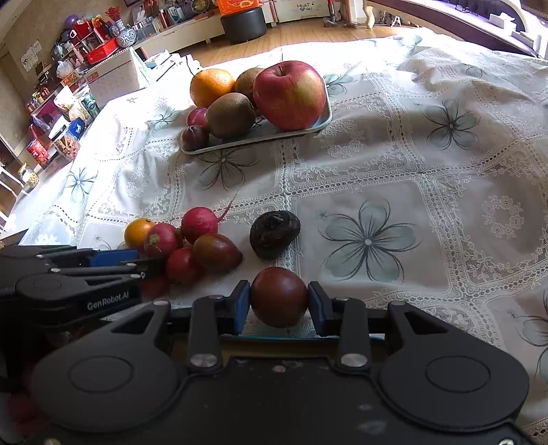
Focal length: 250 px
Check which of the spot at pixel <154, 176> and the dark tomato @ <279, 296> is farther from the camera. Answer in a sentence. Out of the spot at pixel <154, 176> and the dark tomato @ <279, 296>, the one further from the camera is the spot at pixel <154, 176>.
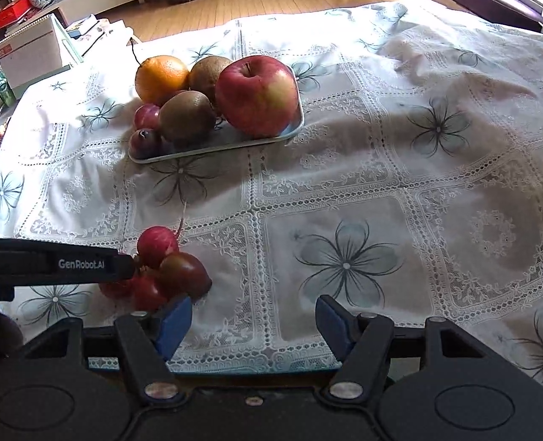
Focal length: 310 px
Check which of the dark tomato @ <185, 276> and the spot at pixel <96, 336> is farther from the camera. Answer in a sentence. Out of the dark tomato @ <185, 276> and the spot at pixel <96, 336>, the one further from the camera is the dark tomato @ <185, 276>.
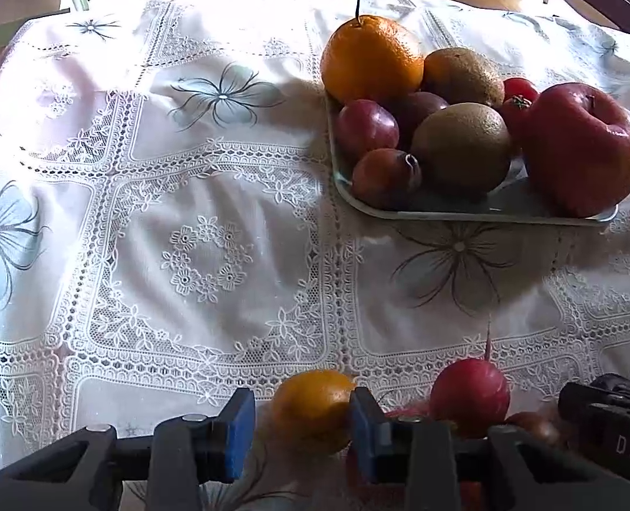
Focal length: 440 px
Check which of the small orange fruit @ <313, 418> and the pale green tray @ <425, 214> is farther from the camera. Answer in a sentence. Out of the small orange fruit @ <313, 418> and the pale green tray @ <425, 214>, the one further from the camera is the pale green tray.
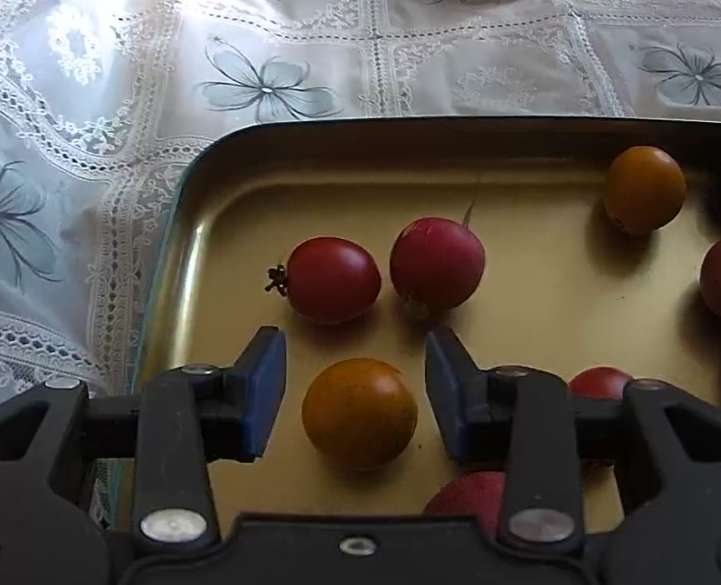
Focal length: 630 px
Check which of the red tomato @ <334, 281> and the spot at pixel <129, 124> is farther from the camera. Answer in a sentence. Out of the red tomato @ <334, 281> and the spot at pixel <129, 124>, the one further from the camera is the spot at pixel <129, 124>.
